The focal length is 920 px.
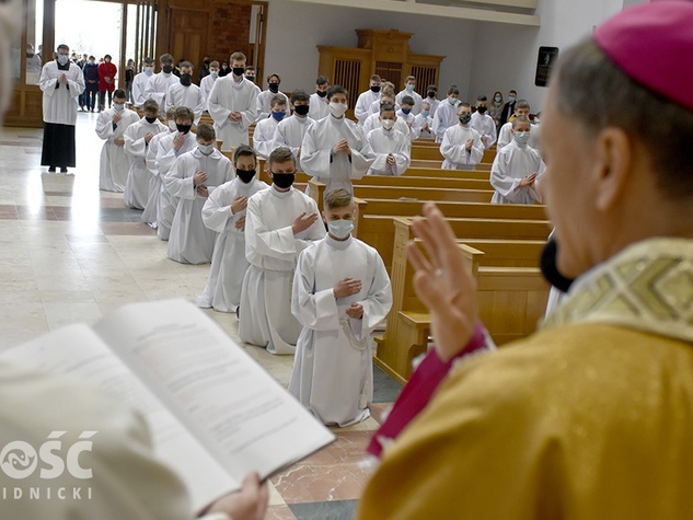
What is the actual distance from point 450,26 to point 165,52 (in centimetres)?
783

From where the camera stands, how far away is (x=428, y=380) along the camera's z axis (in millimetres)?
1742

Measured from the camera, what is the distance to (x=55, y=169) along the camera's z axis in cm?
1580

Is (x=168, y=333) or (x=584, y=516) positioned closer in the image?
(x=584, y=516)

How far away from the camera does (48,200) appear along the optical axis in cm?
1297

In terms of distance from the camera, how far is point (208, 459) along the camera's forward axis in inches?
63.4

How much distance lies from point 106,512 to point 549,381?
0.56 meters

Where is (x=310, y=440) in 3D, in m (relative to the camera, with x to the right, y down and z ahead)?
(-0.07, 0.34, 1.74)

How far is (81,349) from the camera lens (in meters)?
1.62

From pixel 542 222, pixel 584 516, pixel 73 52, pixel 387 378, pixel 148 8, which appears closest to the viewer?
pixel 584 516

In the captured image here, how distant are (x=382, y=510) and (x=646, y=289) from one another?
435mm

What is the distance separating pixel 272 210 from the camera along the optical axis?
26.4ft

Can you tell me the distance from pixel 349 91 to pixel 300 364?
1800cm

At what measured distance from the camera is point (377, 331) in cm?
827

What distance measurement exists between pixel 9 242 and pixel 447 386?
10001 millimetres

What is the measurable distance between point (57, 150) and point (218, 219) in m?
7.61

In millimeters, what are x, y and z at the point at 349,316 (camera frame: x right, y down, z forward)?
(23, 396, 6411)

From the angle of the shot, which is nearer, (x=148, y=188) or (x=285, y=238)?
(x=285, y=238)

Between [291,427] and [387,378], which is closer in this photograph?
[291,427]

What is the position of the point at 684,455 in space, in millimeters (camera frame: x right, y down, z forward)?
(398, 231, 1086)

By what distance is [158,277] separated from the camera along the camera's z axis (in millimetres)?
9672

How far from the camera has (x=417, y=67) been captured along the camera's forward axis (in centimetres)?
2451

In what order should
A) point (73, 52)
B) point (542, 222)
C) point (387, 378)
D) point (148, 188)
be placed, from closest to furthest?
point (387, 378) → point (542, 222) → point (148, 188) → point (73, 52)
